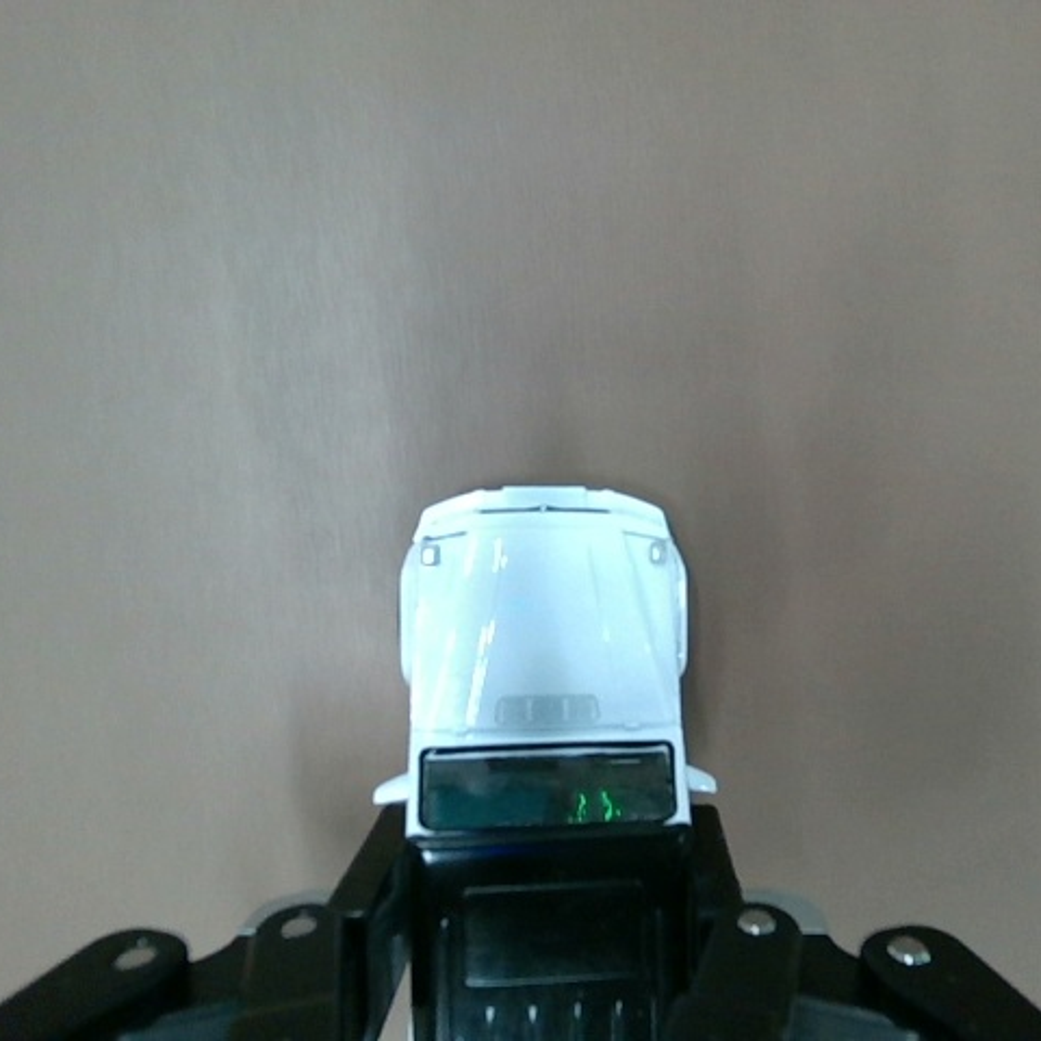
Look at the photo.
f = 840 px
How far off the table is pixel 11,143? Approximately 0 mm.
